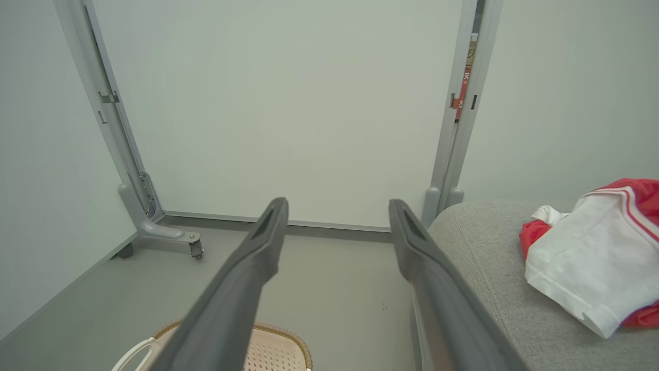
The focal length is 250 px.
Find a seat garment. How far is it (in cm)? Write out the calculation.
Position in the image: (592, 262)
Opposite edges: (589, 192), (589, 328)
Size in the image = 328 - 192 = 136 px
True size: about 13.2 cm
Distance from the camera = focal length * true size / size in the image = 250 * 13.2 / 136 = 24.3 cm
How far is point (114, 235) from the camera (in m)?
0.735
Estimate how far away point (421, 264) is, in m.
0.078
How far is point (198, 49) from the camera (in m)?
0.666
